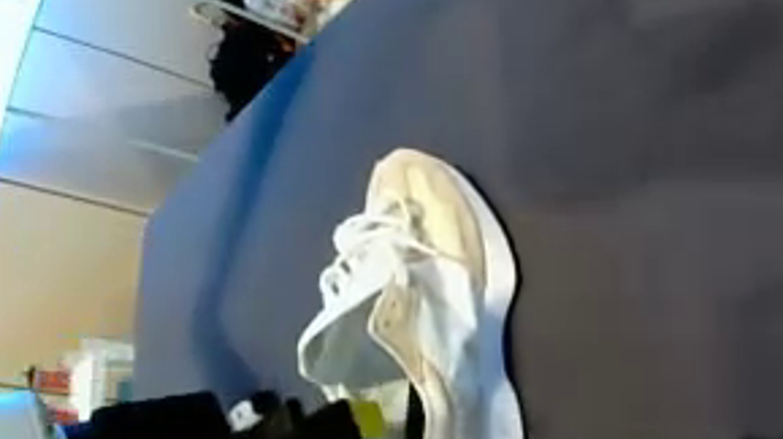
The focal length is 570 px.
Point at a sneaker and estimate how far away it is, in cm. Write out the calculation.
Position in the image: (418, 291)
Edges: (298, 343), (501, 332)
Size in the image = sqrt((501 - 298)**2 + (343 - 332)**2) = 203 px
Actual size ~ 13.6 cm
Distance = focal length * actual size / size in the image = 570 * 13.6 / 203 = 38.2 cm
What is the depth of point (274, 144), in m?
0.763
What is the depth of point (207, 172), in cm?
96.2
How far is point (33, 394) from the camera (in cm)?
22.0
